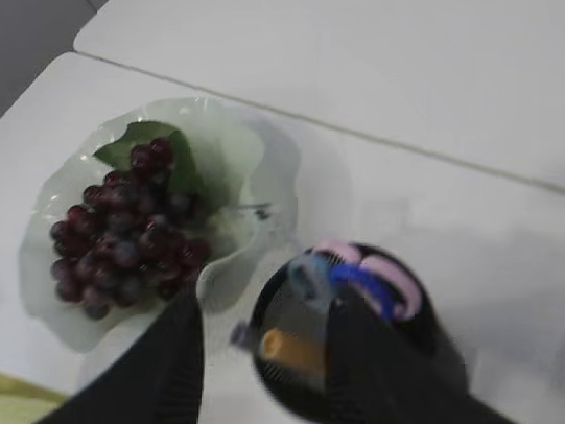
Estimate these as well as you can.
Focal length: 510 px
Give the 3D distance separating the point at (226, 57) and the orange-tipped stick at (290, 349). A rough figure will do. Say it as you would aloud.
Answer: thirty-nine centimetres
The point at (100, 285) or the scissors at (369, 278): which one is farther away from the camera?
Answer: the point at (100, 285)
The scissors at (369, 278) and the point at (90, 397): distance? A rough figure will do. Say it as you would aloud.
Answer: fifteen centimetres
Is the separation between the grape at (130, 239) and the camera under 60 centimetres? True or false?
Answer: true
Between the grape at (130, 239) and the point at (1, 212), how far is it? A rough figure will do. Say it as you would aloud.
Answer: twenty-eight centimetres
